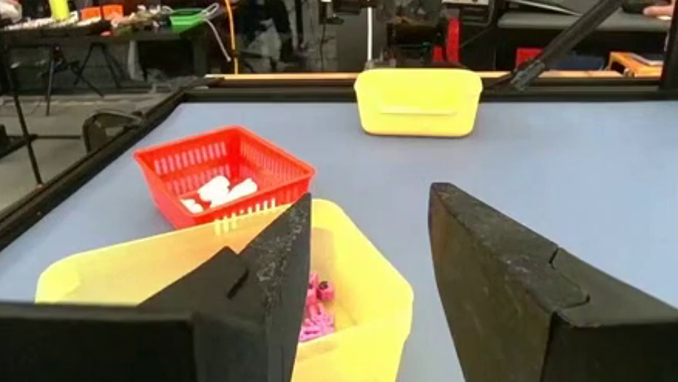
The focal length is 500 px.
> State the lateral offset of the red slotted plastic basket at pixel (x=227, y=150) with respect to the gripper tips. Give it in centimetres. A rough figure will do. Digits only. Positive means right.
-10
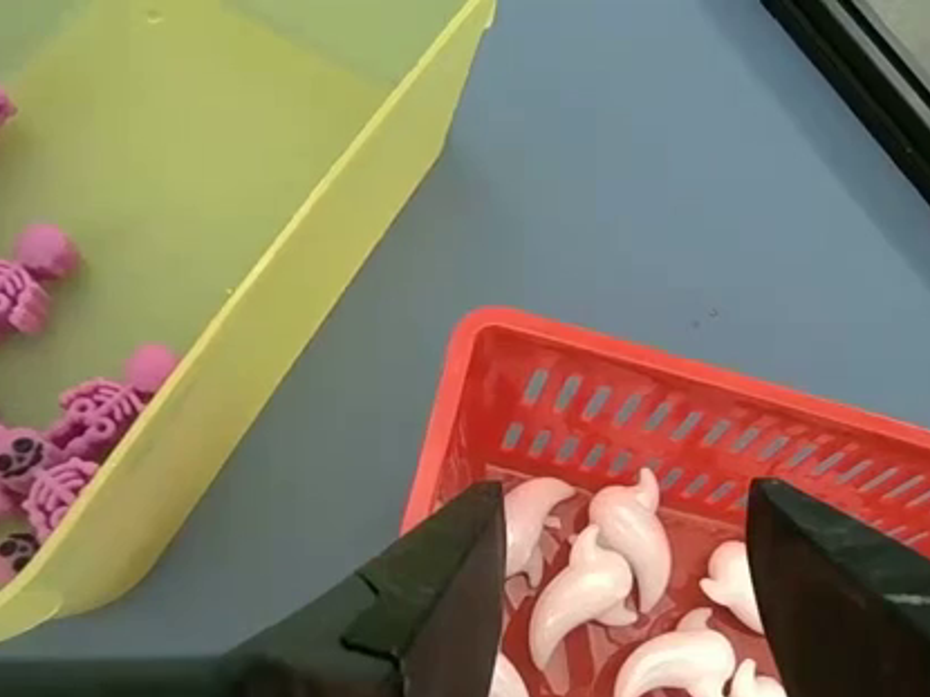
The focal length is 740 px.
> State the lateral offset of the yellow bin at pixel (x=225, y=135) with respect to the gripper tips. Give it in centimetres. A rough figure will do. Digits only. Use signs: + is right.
-10
